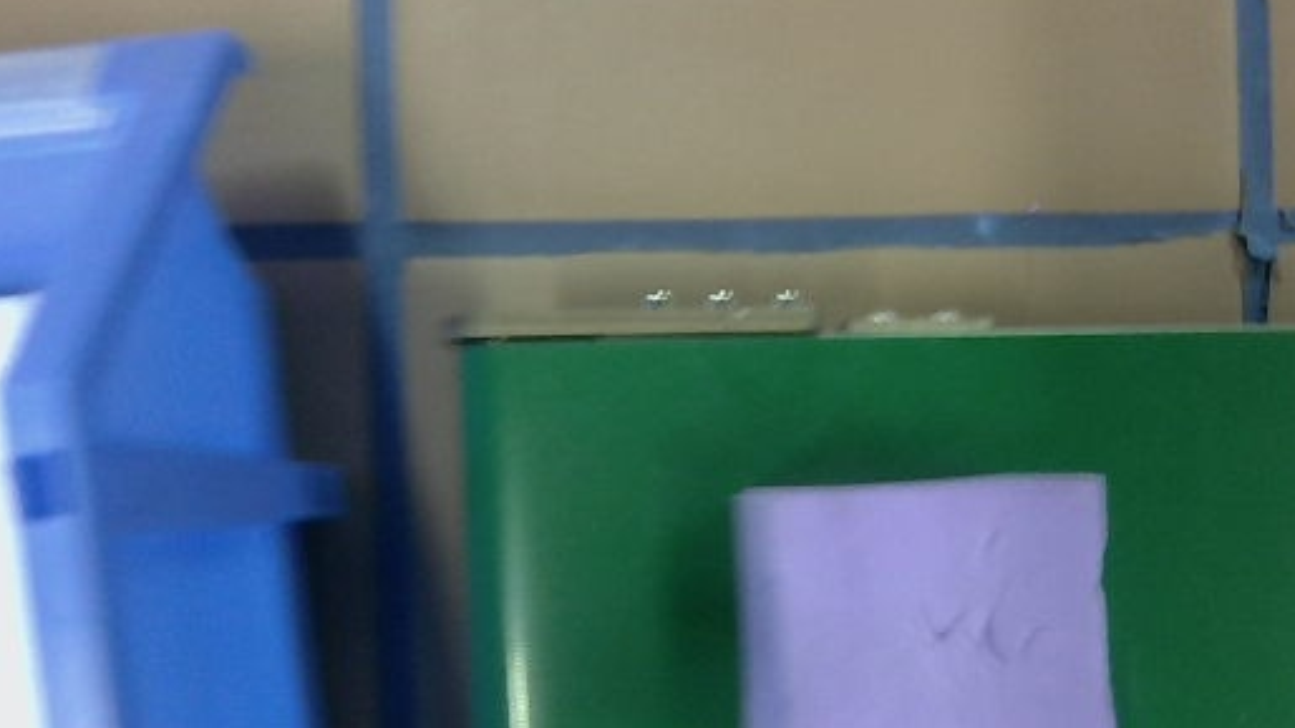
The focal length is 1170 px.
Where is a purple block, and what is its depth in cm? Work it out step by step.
Pixel: (923, 620)
Opposite edges: (744, 669), (1107, 649)
Span in pixels = √((1107 - 744)² + (669 - 649)²) = 364 px
Real span ≈ 7.4 cm
Depth = focal length × real span / span in pixels = 1170 × 7.4 / 364 = 23.8 cm
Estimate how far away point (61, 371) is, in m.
0.180
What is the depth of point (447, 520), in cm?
31.6
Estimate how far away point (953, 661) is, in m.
0.232
